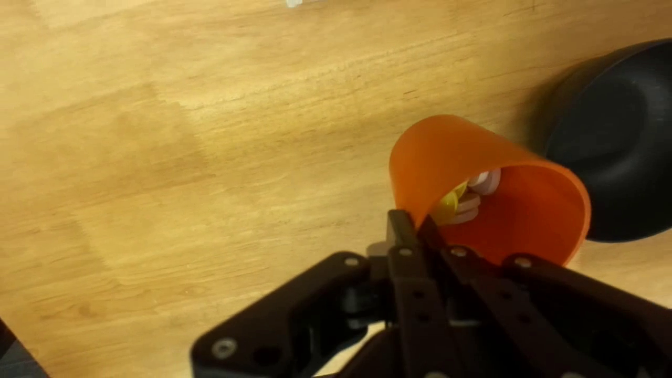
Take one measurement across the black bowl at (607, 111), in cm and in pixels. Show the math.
Real size: about 16.0 cm
Opposite edges: (606, 55), (606, 241)
Apparent size = 241 - 55 = 186 px
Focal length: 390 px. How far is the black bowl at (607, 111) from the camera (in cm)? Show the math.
Depth = focal length * real size / apparent size = 390 * 16.0 / 186 = 33.5 cm
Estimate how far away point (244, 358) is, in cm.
8.3
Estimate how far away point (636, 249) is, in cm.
43.3
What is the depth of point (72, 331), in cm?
45.7
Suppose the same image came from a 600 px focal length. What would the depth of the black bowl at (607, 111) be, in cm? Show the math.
Depth = focal length * real size / apparent size = 600 * 16.0 / 186 = 51.6 cm
